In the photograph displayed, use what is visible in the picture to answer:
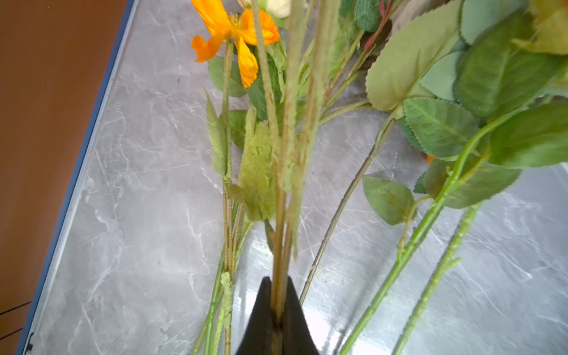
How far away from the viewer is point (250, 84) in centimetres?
18.2

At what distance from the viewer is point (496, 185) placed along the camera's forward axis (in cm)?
11.8

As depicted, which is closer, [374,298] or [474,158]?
[474,158]

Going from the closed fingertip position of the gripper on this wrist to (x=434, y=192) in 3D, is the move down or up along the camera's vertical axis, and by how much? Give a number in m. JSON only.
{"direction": "up", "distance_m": 0.039}

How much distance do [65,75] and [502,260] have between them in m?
0.473

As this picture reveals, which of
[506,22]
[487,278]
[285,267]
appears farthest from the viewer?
[487,278]

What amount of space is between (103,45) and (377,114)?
0.340 m

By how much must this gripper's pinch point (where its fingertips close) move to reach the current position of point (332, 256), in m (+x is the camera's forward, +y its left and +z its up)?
(0.089, -0.052, -0.020)

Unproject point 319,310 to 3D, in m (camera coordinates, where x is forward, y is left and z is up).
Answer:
(0.181, -0.039, -0.117)

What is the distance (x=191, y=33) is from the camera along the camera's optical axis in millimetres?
222

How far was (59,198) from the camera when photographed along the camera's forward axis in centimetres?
25.2

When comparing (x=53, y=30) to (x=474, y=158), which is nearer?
(x=474, y=158)

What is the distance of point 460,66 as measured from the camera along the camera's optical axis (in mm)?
131

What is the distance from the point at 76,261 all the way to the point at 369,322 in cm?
31.2

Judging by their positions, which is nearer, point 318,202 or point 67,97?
point 318,202

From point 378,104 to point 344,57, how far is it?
0.053 meters

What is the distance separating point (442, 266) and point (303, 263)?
0.387 feet

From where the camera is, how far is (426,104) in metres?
0.136

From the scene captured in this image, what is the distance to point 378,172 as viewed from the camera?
0.183 meters

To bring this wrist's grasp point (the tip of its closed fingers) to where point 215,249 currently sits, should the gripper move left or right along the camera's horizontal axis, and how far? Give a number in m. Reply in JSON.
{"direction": "left", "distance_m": 0.061}

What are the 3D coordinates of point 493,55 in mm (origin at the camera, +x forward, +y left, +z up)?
(116, -127, 65)

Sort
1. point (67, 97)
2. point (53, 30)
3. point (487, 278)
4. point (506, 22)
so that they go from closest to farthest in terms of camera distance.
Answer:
point (506, 22) < point (487, 278) < point (53, 30) < point (67, 97)

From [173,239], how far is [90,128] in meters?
0.181

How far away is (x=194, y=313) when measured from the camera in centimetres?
19.9

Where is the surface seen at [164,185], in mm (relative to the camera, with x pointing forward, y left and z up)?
(213, 120, -12)

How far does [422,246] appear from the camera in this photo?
173mm

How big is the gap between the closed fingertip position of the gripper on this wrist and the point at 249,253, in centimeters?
10.6
